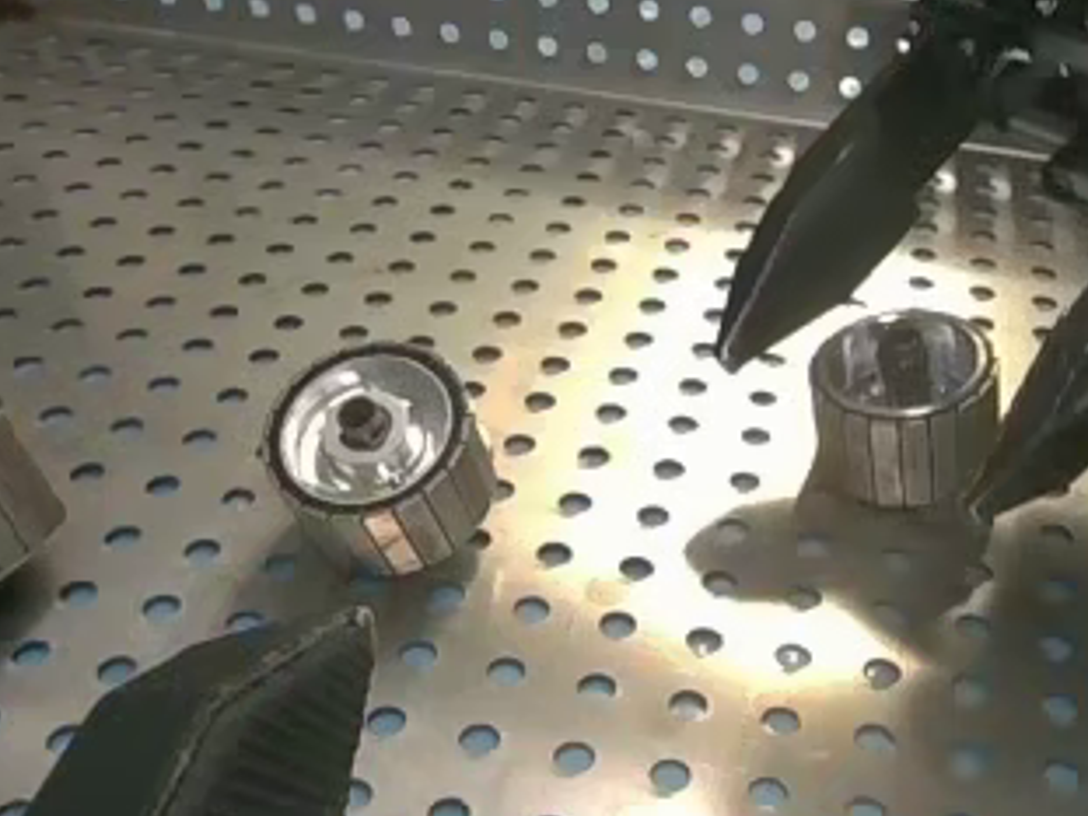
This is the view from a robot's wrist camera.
Judging by the image, how wide do you think the metal roller at (379, 457) is, in centimetres? around 3.2 cm
i need the depth for the metal roller at (379, 457)
Give it in centimetres. around 22.4 cm
